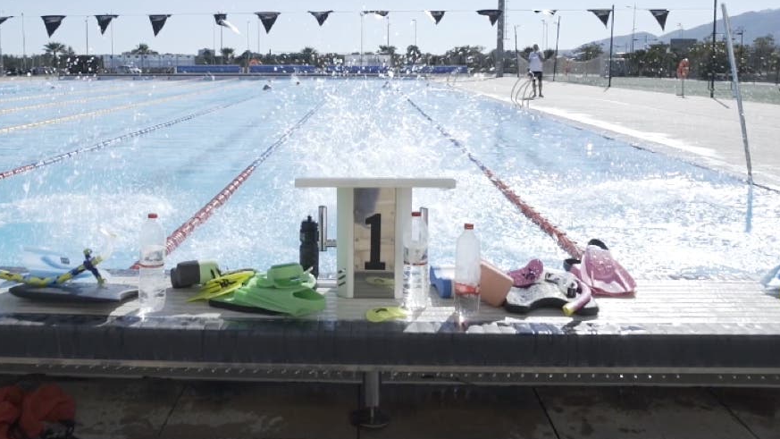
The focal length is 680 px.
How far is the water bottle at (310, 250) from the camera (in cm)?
303.7
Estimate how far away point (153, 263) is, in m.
2.635
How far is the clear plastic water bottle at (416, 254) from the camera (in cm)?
267.2
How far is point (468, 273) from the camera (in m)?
2.588
